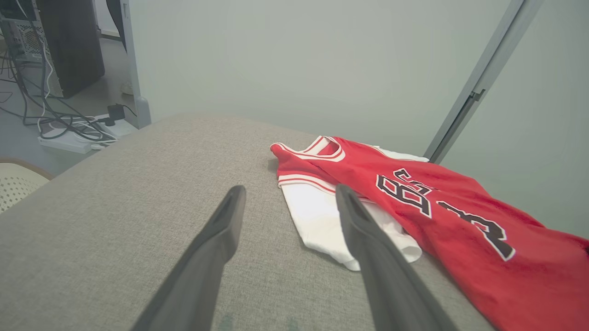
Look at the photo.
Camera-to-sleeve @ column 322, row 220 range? 23.5 centimeters
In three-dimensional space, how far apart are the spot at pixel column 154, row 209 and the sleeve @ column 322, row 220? 16.7 centimeters
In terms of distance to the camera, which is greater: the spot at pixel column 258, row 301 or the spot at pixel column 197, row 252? the spot at pixel column 258, row 301
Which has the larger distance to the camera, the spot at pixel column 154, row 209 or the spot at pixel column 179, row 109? the spot at pixel column 179, row 109
